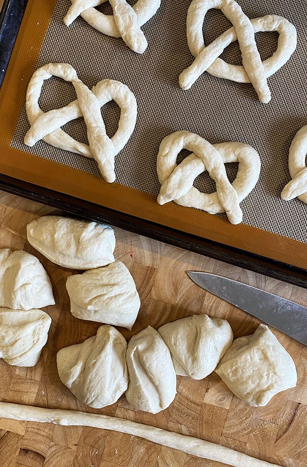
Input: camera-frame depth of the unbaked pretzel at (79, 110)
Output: 553 mm
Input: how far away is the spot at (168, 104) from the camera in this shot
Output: 561 mm
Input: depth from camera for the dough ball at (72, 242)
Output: 568 mm
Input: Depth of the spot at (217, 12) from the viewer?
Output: 556 mm
